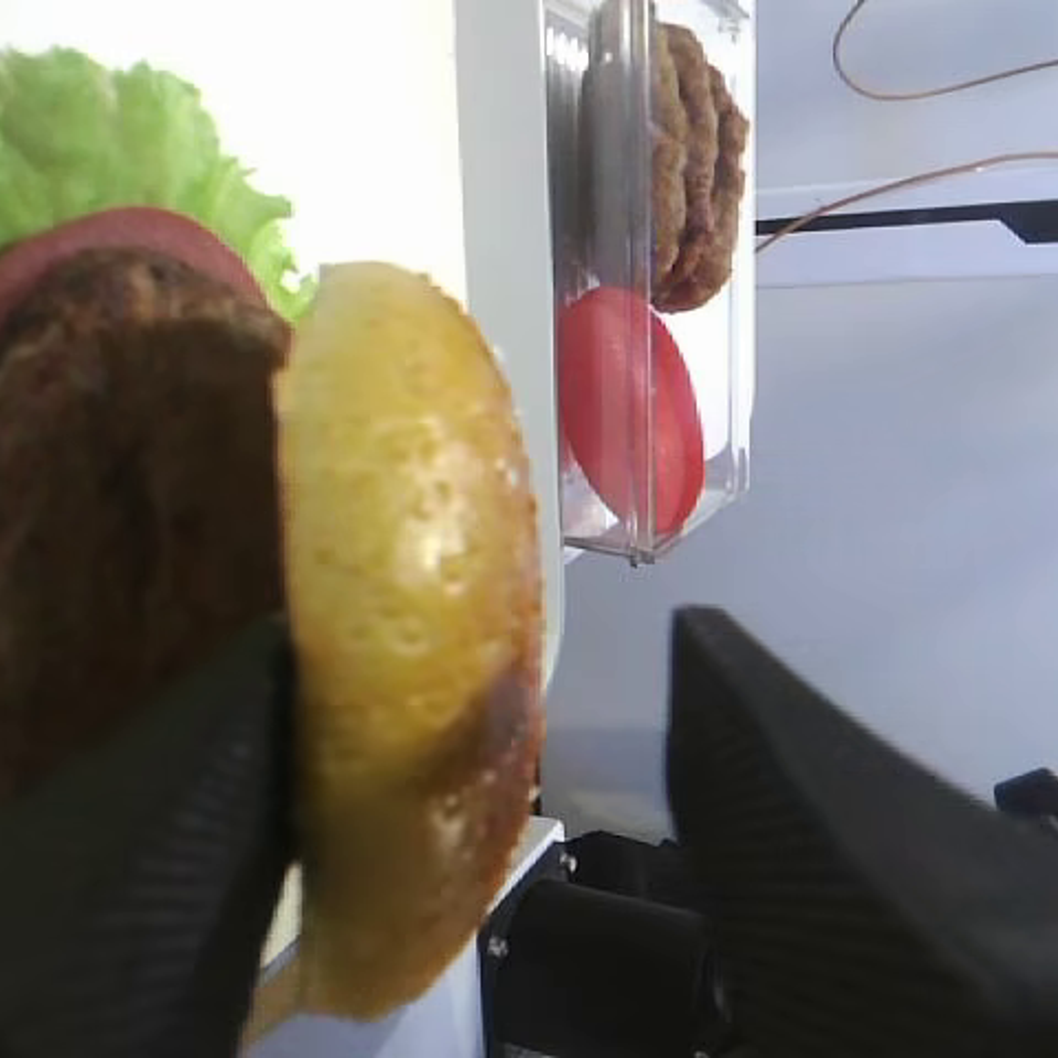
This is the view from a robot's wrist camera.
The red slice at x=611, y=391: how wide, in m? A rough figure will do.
roughly 0.04 metres

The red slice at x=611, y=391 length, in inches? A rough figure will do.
roughly 3 inches

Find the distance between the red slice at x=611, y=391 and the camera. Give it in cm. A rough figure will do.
roughly 32 centimetres

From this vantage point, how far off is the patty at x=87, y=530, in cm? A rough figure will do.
roughly 13 centimetres

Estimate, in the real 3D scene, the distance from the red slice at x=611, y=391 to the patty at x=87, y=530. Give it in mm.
roughly 209 millimetres

